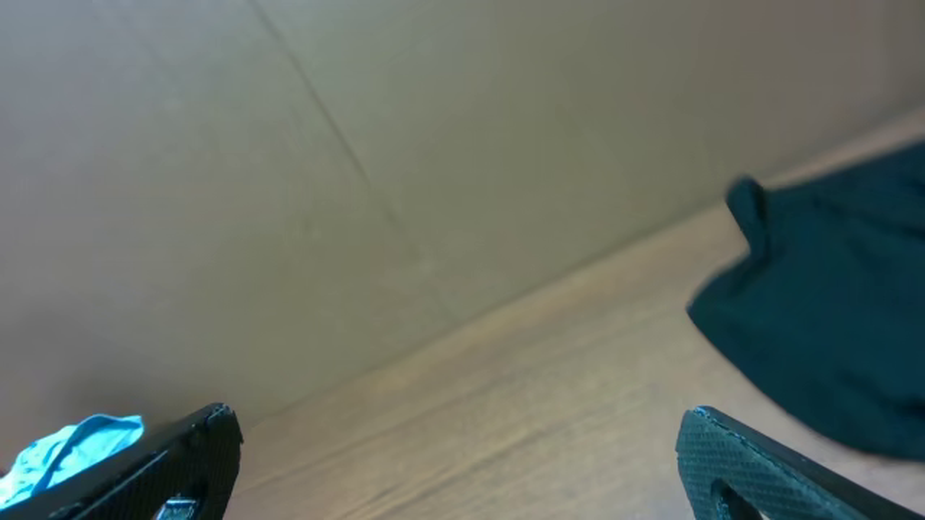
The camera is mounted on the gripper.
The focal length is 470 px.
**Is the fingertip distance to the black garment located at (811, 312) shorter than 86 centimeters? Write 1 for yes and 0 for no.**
1

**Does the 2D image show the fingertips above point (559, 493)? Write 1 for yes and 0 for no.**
1

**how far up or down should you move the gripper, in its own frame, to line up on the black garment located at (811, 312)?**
down: 11.4 centimeters

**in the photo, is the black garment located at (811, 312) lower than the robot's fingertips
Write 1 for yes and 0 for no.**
0

